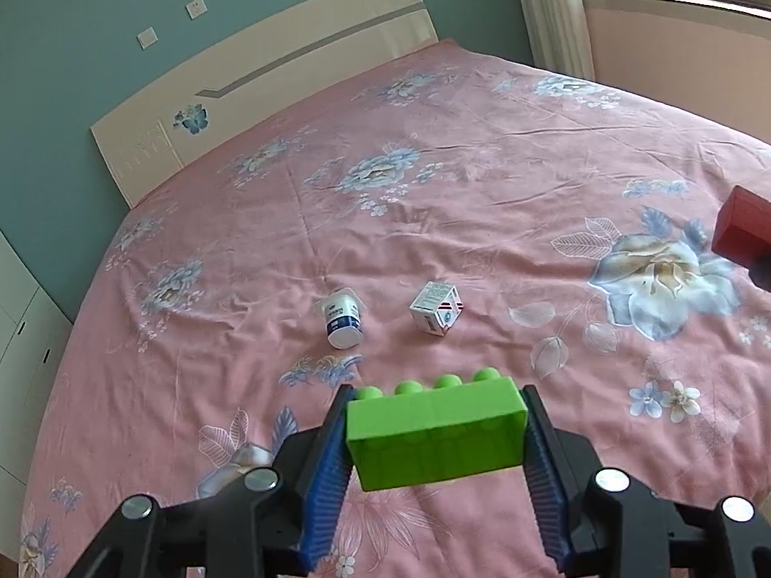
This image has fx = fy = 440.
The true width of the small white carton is 63 mm.
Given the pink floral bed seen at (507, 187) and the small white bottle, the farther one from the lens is the pink floral bed.
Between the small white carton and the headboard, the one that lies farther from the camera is the headboard.
